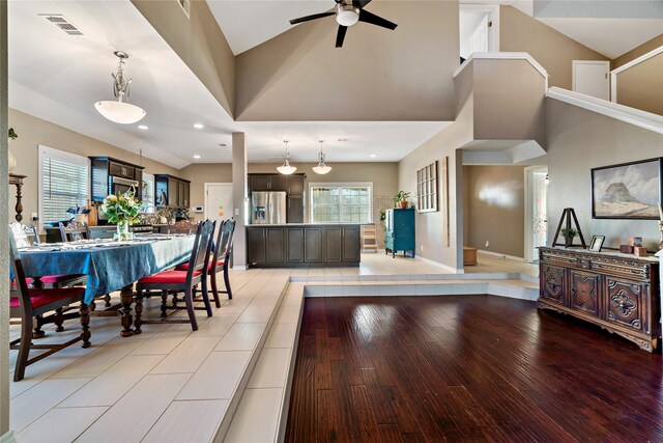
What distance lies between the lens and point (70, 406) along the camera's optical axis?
1564mm

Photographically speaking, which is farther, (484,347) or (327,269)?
(327,269)

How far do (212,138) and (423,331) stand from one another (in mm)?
5303

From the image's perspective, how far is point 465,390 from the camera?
210 centimetres

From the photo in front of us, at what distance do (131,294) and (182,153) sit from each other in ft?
18.9

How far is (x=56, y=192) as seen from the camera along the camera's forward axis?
15.6 feet

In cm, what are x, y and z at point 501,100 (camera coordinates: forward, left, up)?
(464, -256, 182)

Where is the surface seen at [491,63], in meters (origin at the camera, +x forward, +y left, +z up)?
(4.61, -2.39, 2.35)

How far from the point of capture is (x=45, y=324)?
2627mm

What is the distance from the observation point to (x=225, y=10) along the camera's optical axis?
4.07 m

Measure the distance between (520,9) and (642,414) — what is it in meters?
7.27

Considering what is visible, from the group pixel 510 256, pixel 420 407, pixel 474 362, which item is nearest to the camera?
pixel 420 407

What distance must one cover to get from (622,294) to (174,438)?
384 centimetres

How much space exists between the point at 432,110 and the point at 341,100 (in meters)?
1.53

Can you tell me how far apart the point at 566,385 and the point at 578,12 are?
21.6 ft

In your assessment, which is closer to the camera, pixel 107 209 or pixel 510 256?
pixel 107 209

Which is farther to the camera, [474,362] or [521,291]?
[521,291]

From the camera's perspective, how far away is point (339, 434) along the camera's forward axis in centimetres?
169

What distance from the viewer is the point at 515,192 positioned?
685cm

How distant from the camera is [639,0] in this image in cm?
531

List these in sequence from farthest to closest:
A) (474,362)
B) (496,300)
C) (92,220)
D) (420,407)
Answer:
(92,220) → (496,300) → (474,362) → (420,407)

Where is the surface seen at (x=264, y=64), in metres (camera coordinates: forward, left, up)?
(5.06, 1.09, 2.56)

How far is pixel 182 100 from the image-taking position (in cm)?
424
